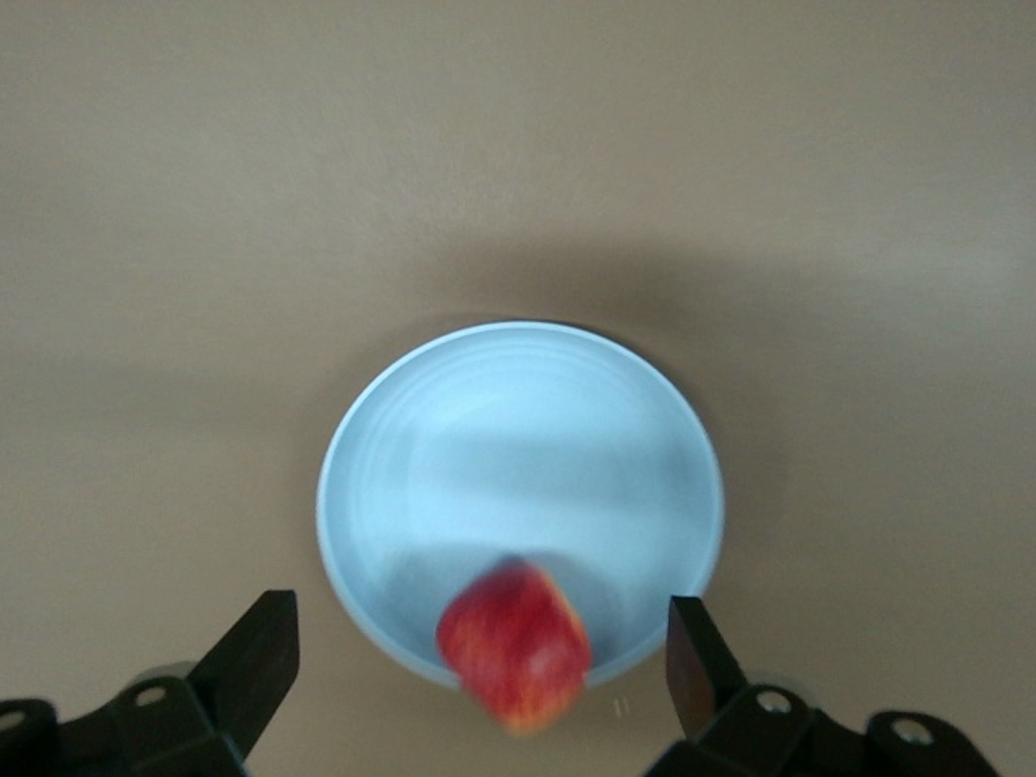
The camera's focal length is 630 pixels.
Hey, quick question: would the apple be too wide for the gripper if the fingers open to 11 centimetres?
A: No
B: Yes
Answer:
A: No
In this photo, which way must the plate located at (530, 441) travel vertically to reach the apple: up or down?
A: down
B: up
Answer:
A: down
